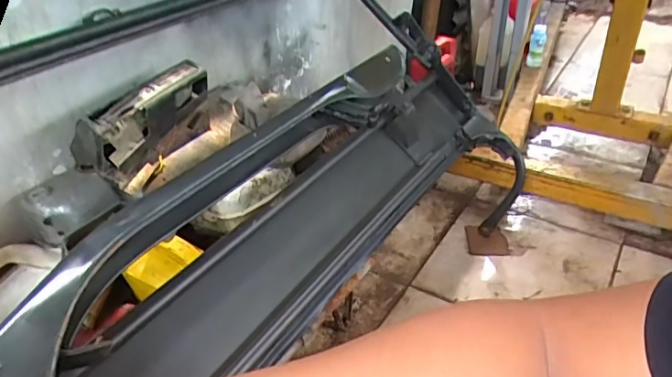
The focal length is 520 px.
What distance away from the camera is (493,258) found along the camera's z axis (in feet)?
4.162

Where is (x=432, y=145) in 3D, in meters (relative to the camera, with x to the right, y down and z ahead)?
(0.206, -0.091, 1.097)

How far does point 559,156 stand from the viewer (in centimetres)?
161.5

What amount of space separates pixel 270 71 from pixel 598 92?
1082 millimetres

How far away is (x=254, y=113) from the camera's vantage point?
2.889ft

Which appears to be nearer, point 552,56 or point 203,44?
point 203,44

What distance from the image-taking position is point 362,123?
2.875 feet

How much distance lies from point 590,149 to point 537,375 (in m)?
1.554

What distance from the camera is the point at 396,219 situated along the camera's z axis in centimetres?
95.1

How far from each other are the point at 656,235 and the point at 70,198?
4.407 ft

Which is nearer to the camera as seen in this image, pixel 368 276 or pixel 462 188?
pixel 368 276

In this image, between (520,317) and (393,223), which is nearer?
(520,317)

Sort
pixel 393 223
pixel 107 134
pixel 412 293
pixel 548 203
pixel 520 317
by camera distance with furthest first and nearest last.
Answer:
pixel 548 203
pixel 412 293
pixel 393 223
pixel 107 134
pixel 520 317

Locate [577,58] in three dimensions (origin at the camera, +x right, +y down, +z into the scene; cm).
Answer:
(120.1, -64.9, 256.4)

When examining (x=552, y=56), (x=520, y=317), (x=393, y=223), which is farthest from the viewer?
(x=552, y=56)

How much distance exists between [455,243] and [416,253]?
0.119 metres

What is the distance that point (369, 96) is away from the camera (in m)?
0.847

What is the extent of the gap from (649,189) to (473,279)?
0.459 m

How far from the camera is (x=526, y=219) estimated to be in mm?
1389

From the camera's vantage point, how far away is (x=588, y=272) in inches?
48.02

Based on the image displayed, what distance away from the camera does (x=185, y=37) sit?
91.8cm

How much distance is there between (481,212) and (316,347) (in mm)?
605

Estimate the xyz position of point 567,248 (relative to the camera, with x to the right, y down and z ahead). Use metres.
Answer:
(0.574, 0.149, 1.279)
